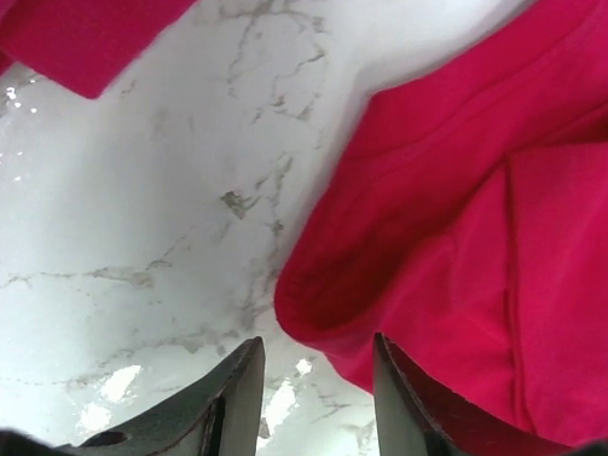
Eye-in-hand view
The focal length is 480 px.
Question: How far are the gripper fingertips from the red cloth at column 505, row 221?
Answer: The distance separating the red cloth at column 505, row 221 from the fingertips is 8.6 centimeters.

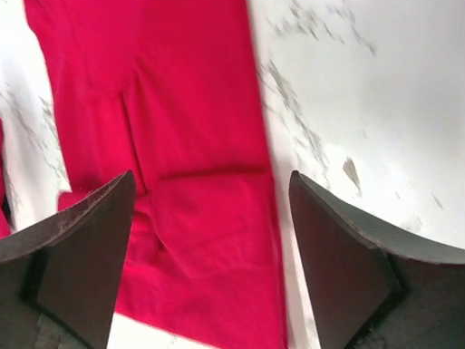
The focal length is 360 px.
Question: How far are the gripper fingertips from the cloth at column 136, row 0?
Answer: The distance separating the cloth at column 136, row 0 from the fingertips is 15.0 centimeters.

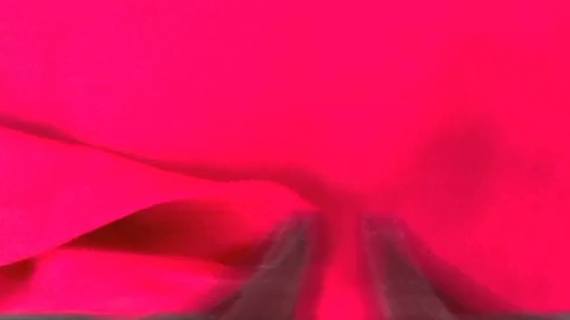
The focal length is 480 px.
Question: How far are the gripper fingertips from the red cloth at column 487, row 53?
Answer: The distance separating the red cloth from the fingertips is 6.9 centimeters.

